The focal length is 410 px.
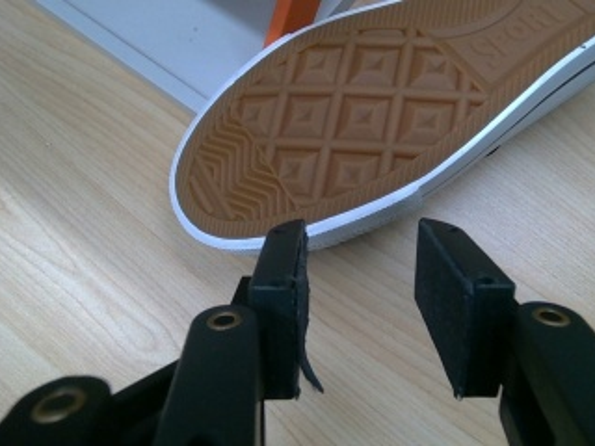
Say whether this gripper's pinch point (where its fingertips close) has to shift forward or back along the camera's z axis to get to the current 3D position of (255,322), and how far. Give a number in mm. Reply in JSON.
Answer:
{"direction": "back", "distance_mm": 40}

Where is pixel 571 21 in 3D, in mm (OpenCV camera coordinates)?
(104, -76, 144)

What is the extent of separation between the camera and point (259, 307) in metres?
0.076

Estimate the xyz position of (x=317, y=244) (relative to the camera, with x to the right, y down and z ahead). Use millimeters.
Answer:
(8, 8, 161)

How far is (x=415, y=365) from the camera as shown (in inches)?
7.36

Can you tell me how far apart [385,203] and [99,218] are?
14.7cm

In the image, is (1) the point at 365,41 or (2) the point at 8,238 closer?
(1) the point at 365,41

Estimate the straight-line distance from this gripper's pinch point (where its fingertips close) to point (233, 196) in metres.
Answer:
0.074

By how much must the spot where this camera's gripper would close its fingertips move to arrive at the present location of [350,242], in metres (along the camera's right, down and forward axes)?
(0.009, 0.003, 0.090)

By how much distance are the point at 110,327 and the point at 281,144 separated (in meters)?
0.121

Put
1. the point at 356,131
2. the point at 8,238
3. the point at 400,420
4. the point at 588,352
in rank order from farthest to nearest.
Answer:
1. the point at 8,238
2. the point at 400,420
3. the point at 356,131
4. the point at 588,352

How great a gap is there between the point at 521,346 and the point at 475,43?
0.129 m

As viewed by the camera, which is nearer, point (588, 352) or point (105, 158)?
point (588, 352)

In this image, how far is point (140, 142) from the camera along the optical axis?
0.219 metres

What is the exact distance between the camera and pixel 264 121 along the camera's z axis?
17.0cm

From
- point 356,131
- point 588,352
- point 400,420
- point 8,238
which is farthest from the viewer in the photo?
point 8,238

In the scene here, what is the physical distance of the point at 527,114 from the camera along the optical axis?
0.149 meters

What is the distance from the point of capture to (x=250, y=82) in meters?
0.177

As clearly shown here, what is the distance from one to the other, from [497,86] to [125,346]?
196 millimetres

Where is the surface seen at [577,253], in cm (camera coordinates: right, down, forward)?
(14.3, 1.6, 19.5)

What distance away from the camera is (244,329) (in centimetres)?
7.0

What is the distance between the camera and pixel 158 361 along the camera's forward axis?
19.3 centimetres

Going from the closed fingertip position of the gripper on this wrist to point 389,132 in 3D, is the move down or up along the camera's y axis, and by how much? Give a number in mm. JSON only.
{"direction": "up", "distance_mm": 41}

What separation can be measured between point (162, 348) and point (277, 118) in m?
0.119

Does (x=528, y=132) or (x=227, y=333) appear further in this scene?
(x=528, y=132)

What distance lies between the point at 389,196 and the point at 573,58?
0.276 ft

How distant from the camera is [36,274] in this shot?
206 millimetres
